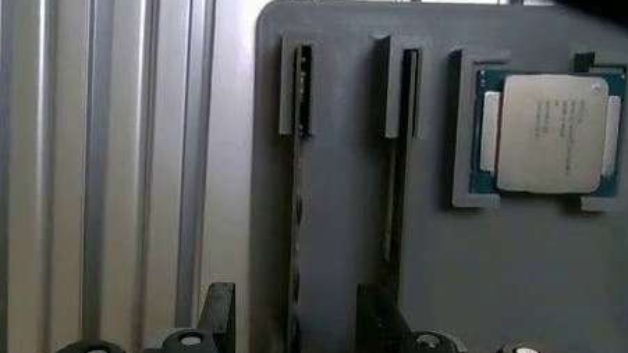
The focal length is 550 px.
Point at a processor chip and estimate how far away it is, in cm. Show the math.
Pixel: (554, 114)
Endpoints: (550, 191), (556, 75)
Span in pixels = √((556 - 550)² + (191 - 75)²) = 116 px
True span ≈ 4.2 cm
Distance = focal length · true span / span in pixels = 550 · 4.2 / 116 = 19.9 cm
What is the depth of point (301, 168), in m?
0.21
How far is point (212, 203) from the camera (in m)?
0.22
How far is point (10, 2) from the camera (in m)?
0.22
